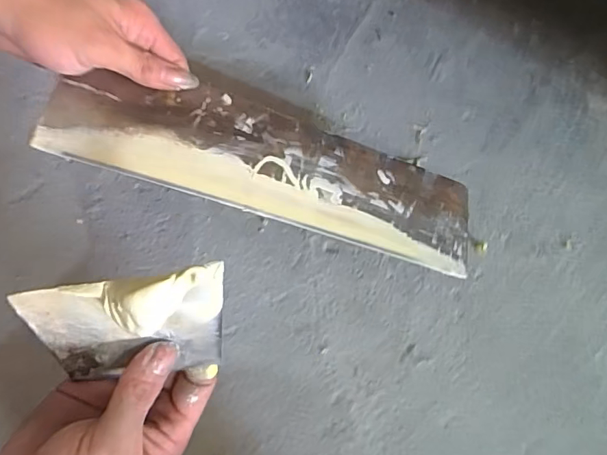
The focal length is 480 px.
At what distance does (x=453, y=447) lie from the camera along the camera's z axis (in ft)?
1.29

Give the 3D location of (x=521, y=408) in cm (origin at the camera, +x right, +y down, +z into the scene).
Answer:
(18.3, 15.2, 40.7)

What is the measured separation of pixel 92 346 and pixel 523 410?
13.48 inches

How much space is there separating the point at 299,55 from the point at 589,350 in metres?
0.43

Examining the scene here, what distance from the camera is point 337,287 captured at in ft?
1.48

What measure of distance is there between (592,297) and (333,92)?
1.096 ft

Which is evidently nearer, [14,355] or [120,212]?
[14,355]

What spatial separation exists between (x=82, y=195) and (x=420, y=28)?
43.4 centimetres

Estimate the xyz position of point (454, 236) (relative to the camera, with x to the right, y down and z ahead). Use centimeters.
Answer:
(12.8, 0.8, 41.1)

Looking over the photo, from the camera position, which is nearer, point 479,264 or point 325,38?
point 479,264

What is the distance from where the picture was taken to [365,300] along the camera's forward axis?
0.45m

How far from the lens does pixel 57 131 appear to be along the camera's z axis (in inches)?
12.06

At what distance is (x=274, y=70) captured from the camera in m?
0.55

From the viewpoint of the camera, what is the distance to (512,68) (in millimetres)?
568

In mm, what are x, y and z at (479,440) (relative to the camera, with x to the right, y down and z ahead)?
(143, 174, 395)

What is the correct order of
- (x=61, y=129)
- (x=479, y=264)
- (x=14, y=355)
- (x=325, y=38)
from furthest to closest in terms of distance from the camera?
(x=325, y=38)
(x=479, y=264)
(x=14, y=355)
(x=61, y=129)

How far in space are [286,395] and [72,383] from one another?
17.5 centimetres

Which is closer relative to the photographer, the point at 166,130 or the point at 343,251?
the point at 166,130

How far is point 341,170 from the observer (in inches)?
15.14

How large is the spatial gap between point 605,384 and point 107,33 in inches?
18.78

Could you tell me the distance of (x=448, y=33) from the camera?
1.947 ft

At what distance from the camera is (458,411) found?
0.41 m

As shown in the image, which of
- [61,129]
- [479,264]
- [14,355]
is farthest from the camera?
[479,264]
